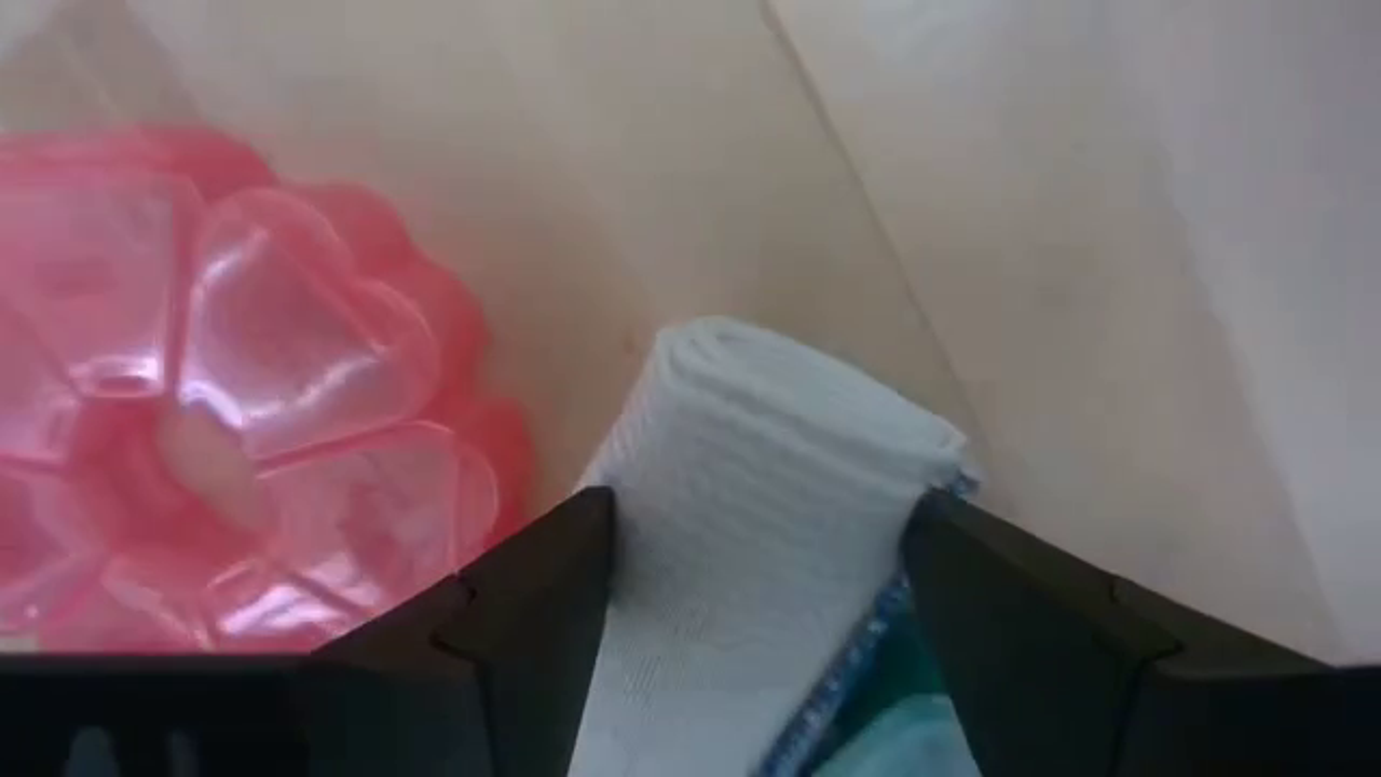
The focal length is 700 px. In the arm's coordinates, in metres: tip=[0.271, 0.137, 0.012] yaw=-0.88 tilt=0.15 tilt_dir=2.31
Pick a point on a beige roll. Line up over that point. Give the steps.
Beige roll: pixel (754, 508)
Where the gripper would land: (759, 512)
Gap right in the picture ≈ -0.001 m
Gap up in the picture ≈ 0.003 m
Picture right, in the arm's axes = (cos(yaw), sin(yaw)) = (cos(-0.88), sin(-0.88)) = (0.637, -0.771)
Picture up, in the arm's axes = (-sin(yaw), cos(yaw)) = (0.771, 0.637)
Move = gap right × picture right + gap up × picture up = -0.001 × (0.637, -0.771) + 0.003 × (0.771, 0.637) = (0.002, 0.003) m
Target = tip + move = (0.271, 0.137) + (0.002, 0.003) = (0.273, 0.140) m
Distance to move = √(0.002² + 0.003²) = 0.004 m
Lined up before the move (within 0.02 m)? 0.004 < 0.02, so yes
